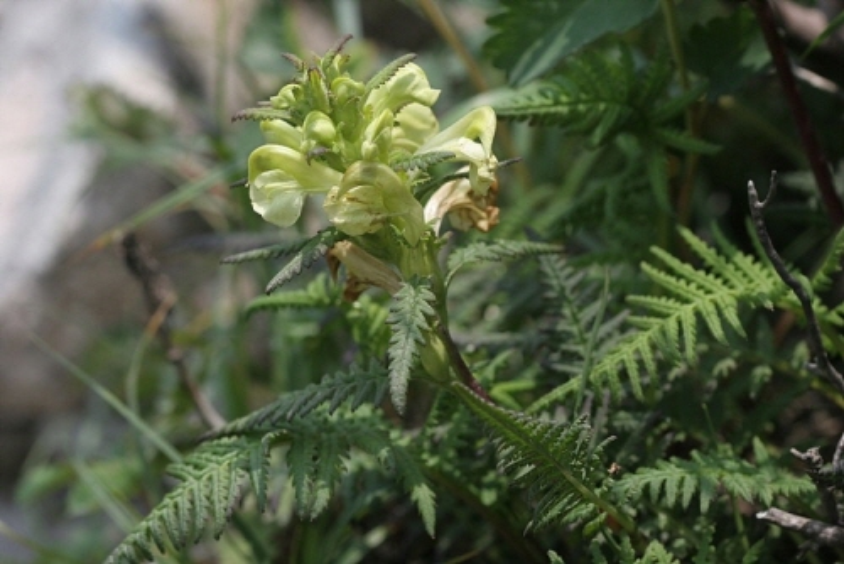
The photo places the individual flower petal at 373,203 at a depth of 31 cm.
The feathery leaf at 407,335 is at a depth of 29 cm.
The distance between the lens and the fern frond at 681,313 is 34 cm.
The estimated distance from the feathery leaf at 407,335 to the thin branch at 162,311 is 16 cm.
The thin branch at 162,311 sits 44 cm from the camera.
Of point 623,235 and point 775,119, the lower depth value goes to point 623,235.
